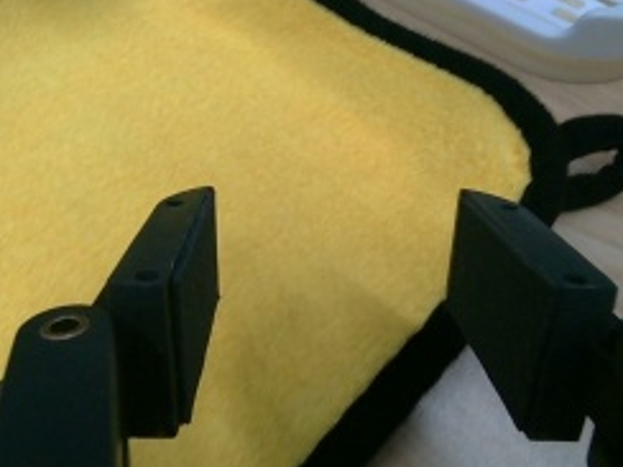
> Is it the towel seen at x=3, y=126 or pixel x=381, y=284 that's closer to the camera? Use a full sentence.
Weighing the towel seen at x=3, y=126 against pixel x=381, y=284 for camera distance, the nearer is pixel x=381, y=284.
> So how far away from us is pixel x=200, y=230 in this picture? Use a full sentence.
Pixel x=200, y=230 sits 88mm from the camera.
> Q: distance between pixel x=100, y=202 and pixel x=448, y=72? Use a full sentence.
Pixel x=100, y=202 and pixel x=448, y=72 sit about 100mm from each other.
